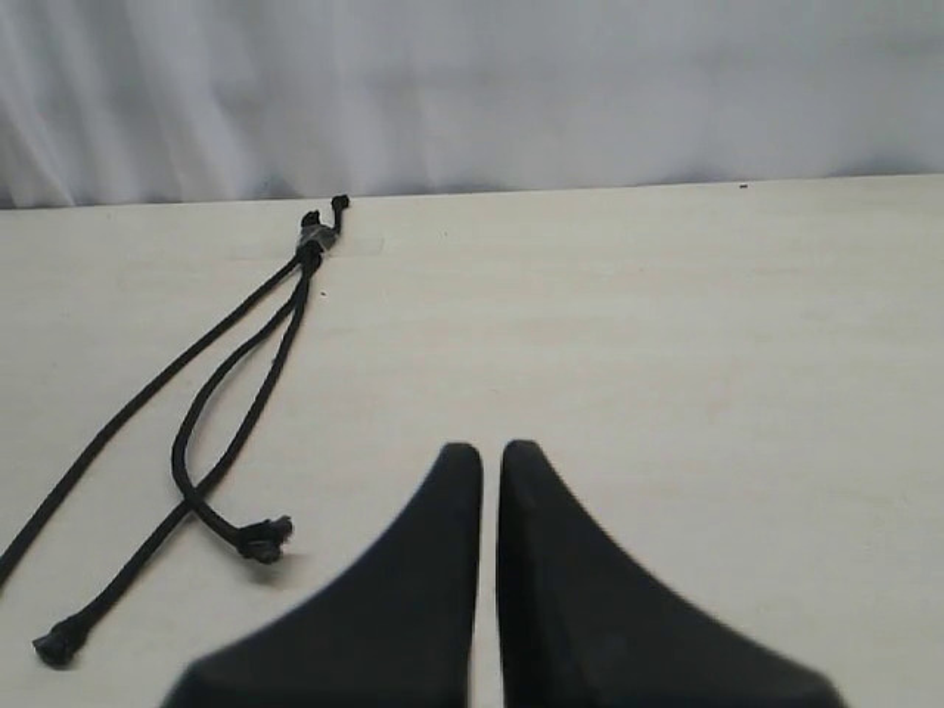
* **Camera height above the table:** 0.279 m.
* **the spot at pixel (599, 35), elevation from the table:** 0.141 m.
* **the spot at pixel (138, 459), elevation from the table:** 0.000 m.
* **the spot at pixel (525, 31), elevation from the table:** 0.148 m.
